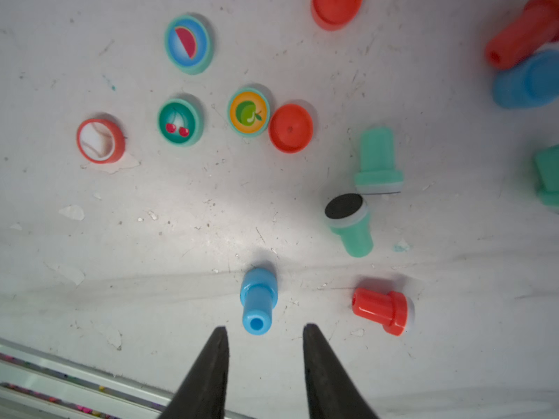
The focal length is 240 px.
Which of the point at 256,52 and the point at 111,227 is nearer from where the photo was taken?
the point at 256,52

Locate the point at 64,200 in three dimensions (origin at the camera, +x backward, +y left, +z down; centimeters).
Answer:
(-15.3, 15.0, -0.6)

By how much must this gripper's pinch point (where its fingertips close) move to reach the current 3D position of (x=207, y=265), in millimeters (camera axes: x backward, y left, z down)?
(-73, 48, -11)

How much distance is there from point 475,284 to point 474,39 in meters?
0.150

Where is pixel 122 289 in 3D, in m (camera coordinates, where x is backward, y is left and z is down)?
(-0.172, 0.120, 0.057)

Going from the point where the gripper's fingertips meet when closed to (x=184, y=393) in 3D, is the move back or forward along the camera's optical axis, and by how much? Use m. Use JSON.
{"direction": "back", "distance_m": 0.034}

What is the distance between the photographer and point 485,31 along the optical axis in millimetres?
138

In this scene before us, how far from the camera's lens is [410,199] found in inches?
6.38

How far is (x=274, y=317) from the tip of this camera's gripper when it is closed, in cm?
9.1

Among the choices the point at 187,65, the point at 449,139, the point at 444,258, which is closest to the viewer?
the point at 187,65

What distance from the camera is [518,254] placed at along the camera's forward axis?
17.6cm

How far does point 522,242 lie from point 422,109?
0.374 ft

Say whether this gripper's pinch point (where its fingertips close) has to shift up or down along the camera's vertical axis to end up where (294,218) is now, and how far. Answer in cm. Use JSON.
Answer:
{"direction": "up", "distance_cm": 4.3}

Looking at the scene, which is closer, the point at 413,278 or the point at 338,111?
the point at 338,111

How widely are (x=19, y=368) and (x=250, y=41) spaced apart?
312 millimetres

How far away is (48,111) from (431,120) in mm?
241

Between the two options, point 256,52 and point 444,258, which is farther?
point 444,258

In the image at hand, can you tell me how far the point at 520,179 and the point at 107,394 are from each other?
0.357 meters

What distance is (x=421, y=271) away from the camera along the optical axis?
177mm

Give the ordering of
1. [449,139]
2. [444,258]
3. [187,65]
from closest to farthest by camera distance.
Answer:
[187,65]
[449,139]
[444,258]

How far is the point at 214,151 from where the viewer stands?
149 mm

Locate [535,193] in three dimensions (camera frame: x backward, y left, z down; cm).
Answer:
(-16.3, -16.5, -1.0)

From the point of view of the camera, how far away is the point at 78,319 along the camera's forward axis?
0.178 metres

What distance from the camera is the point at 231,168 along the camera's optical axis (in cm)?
15.2

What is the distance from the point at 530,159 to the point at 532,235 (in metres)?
0.050

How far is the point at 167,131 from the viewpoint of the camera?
5.40 inches

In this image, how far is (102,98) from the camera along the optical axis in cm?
13.8
